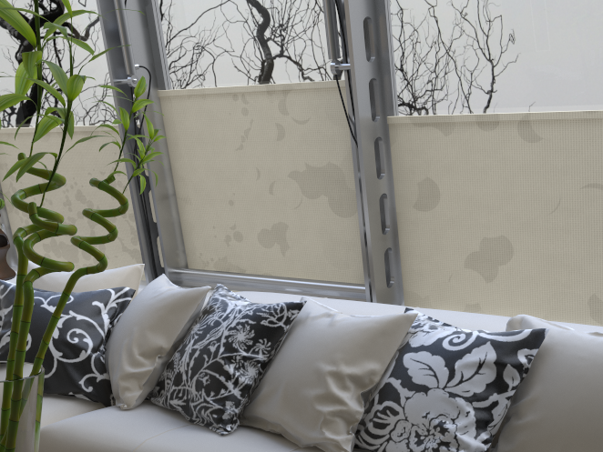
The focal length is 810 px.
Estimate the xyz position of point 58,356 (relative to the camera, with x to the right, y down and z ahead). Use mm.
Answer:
(-960, 515, 3172)

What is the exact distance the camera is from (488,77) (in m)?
3.84

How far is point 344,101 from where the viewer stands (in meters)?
4.18

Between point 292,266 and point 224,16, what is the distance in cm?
146

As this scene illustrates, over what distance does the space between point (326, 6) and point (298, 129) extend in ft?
2.50

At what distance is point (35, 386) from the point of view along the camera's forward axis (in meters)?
1.57

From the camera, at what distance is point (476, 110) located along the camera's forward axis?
12.9 feet

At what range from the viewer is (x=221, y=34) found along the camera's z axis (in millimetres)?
4516

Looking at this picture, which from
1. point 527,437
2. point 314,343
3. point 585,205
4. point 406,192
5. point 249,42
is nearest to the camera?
point 527,437

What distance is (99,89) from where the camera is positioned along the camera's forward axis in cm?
510

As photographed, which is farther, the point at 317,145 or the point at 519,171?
the point at 317,145

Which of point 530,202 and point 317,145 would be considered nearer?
point 530,202

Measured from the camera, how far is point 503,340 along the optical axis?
8.25 ft

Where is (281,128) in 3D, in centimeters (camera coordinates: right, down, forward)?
(-11, -53, 442)

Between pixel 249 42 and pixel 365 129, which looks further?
pixel 249 42

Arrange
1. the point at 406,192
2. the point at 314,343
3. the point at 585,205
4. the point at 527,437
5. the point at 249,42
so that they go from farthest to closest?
the point at 249,42, the point at 406,192, the point at 585,205, the point at 314,343, the point at 527,437

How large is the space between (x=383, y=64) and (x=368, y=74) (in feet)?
0.48

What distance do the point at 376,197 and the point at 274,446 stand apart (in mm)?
1750

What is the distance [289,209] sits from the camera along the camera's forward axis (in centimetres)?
456

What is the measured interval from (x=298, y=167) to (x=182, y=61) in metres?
0.97

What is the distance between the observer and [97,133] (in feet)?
16.8

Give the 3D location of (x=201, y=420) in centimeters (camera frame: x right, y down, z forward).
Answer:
(-36, 70, 289)

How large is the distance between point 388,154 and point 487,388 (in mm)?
1936
